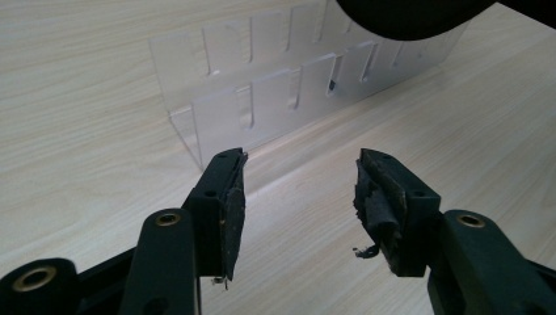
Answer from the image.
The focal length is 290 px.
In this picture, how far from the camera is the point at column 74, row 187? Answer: 0.187 m
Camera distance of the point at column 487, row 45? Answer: 0.368 m
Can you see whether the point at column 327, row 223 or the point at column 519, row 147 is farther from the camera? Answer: the point at column 519, row 147
